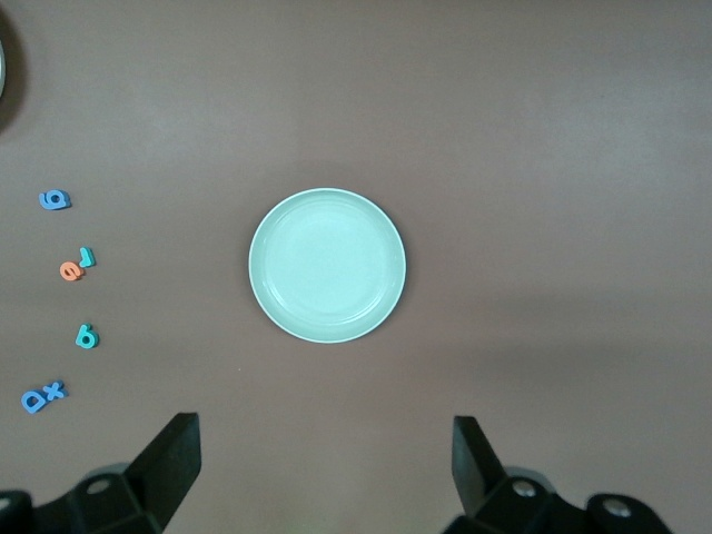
Gripper-to-green plate seen at <327, 255> alignment offset, please. Measure in cm. Round it. Answer in JSON. Count right and down as positive. Answer: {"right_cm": -3, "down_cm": -3}
Would the hand remain short of the green plate seen at <327, 255> following a 30 cm forward move along its axis? Answer in JSON. Answer: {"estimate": true}
